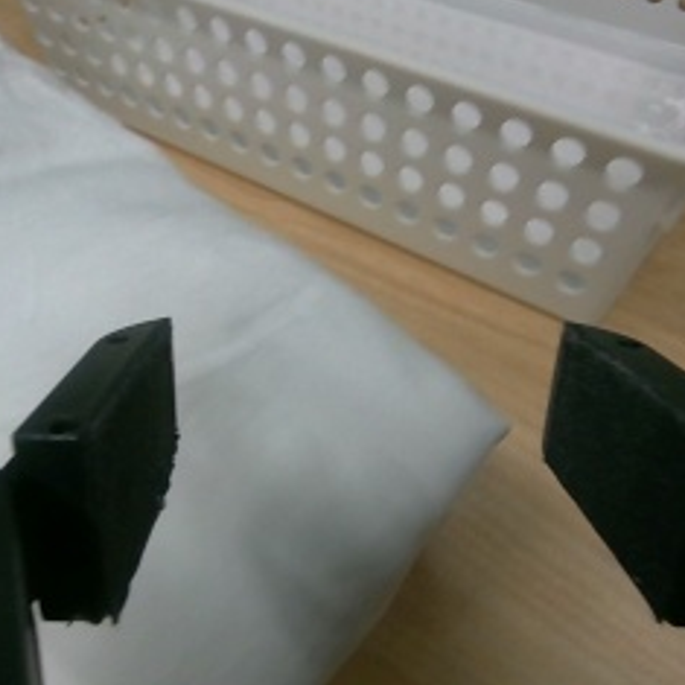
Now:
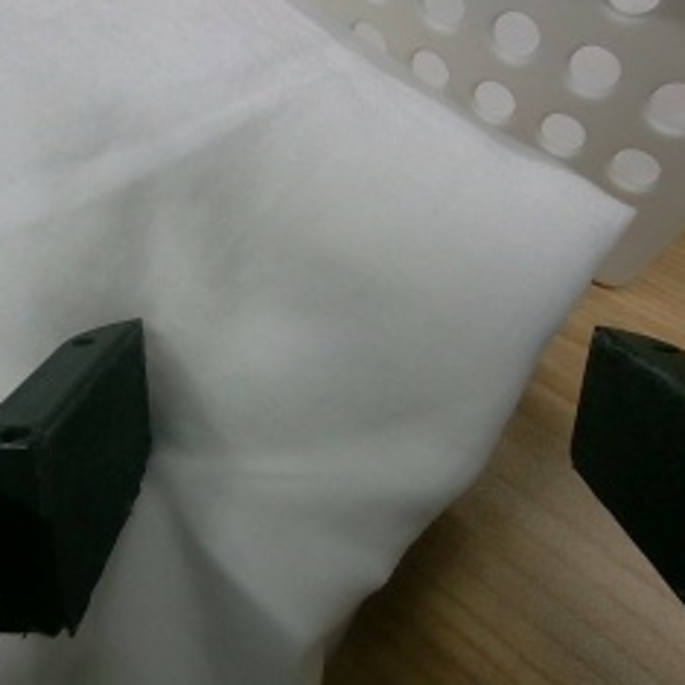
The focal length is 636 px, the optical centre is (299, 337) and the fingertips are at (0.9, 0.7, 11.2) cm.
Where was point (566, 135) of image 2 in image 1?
[542, 231]
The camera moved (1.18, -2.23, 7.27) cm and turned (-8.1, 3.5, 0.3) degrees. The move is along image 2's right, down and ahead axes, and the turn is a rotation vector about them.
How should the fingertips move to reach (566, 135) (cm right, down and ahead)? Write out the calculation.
In image 1: (542, 231)
Lens distortion: small
With the camera's turn undone = (542, 231) rotated by (8.1, -3.5, -0.3) degrees = (505, 138)
Shift in x = 505 - 566 = -61 px
Pixels from centre = 505 - 299 = 206 px
Depth = (focal length * move right - pixels from centre * move ahead) / shift = (636 * 1.18 - 206 * 7.27) / (-61) = (750.48 - 1497.62) / (-61) = -747.14 / (-61) = 12.2 cm
Right of the camera = (x - centre x) * depth / focal length = (566 - 299) * 12.2 / 636 = 5.1 cm
Down from the camera = (y - centre y) * depth / focal length = (135 - 337) * 12.2 / 636 = -3.9 cm
Offset = (right, down, depth) - fingertips = (5.1, -3.9, 12.2) - (0.9, 0.7, 11.2) = (4.2, -4.6, 1.0) cm
Would the fingertips close on that exact spot? no
